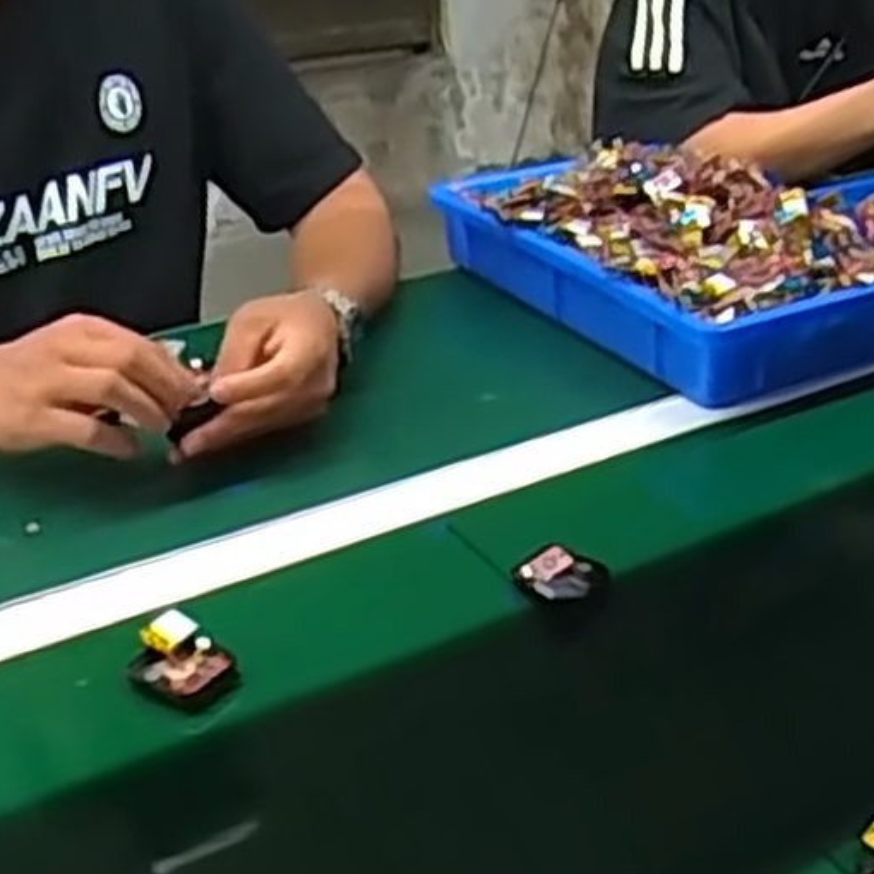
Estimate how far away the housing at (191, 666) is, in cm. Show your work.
Opposite edges: (143, 626), (221, 697)
Real span ~ 4.9 cm
Span in pixels = sqrt((221 - 143)**2 + (697 - 626)**2) = 105 px
Focal length ~ 1280 px
Distance = focal length * real span / span in pixels = 1280 * 4.9 / 105 = 59.7 cm
